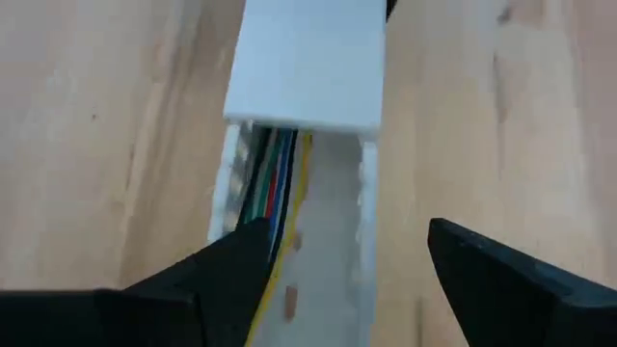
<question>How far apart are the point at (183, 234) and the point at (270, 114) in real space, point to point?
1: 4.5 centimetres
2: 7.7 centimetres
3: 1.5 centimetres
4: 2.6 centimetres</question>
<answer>2</answer>
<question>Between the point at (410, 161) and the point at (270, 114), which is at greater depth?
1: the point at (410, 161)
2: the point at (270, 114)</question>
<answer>1</answer>
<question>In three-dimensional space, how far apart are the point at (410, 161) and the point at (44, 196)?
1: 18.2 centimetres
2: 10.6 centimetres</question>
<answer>1</answer>
